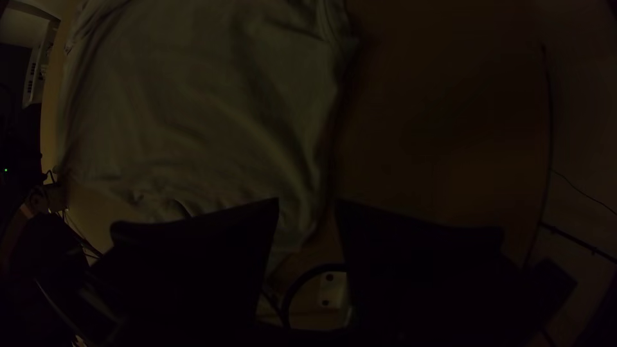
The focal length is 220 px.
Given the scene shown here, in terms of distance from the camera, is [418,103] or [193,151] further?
[193,151]

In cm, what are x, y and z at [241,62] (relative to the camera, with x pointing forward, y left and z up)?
(19.8, 6.4, 8.2)

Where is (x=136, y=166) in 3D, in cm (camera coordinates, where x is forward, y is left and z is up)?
(21.7, 21.5, -2.5)

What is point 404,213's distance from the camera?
7.56 inches

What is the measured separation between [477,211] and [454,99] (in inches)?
4.94

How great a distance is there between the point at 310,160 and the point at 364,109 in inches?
2.61

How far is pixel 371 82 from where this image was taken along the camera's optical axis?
18.8cm

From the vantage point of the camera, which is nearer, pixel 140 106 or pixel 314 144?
pixel 314 144

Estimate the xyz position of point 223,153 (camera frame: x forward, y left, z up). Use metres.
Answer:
(0.206, 0.082, -0.007)

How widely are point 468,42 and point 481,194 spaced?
167mm

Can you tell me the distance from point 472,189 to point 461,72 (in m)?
0.12

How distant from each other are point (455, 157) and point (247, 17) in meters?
0.25

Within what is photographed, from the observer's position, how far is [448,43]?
17.6 centimetres

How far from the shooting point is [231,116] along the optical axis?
0.20 metres

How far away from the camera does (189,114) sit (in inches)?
8.17

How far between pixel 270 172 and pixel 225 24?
16.3 cm

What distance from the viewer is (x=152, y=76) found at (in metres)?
0.21

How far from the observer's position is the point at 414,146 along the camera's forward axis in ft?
0.61

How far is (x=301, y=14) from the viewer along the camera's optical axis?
18.9 cm

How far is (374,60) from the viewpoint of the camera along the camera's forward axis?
7.34 inches
